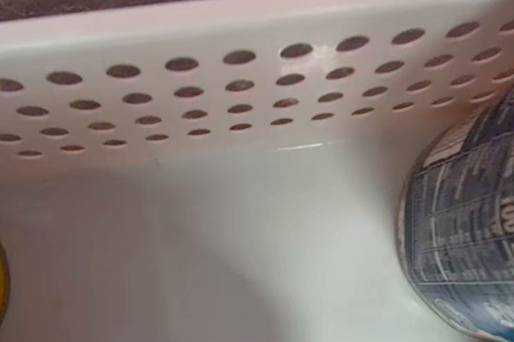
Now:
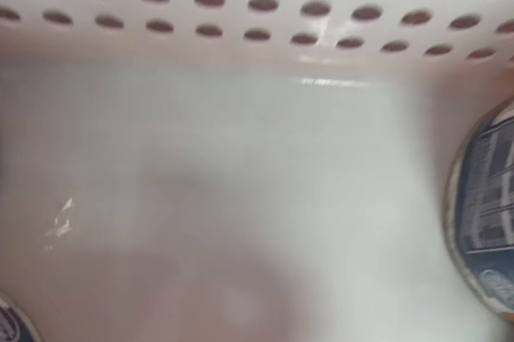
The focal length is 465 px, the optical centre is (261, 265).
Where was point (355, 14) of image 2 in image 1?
[276, 105]
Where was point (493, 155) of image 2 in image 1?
[425, 196]
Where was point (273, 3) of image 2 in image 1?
[202, 113]
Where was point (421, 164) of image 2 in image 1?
[371, 205]
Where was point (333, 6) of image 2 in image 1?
[254, 104]
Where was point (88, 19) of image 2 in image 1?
[54, 149]
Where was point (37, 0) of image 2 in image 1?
[9, 147]
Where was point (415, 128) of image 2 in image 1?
[361, 174]
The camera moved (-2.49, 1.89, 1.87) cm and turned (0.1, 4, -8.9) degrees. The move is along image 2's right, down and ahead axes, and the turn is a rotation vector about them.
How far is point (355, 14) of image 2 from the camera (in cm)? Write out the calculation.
Same point in image 1: (276, 105)
Lens distortion: small, but non-square pixels can throw off triangulation
Depth ~ 13.0 cm
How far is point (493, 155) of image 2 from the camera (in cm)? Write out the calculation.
Same point in image 1: (425, 196)
Lens distortion: small, but non-square pixels can throw off triangulation
Depth ~ 14.5 cm
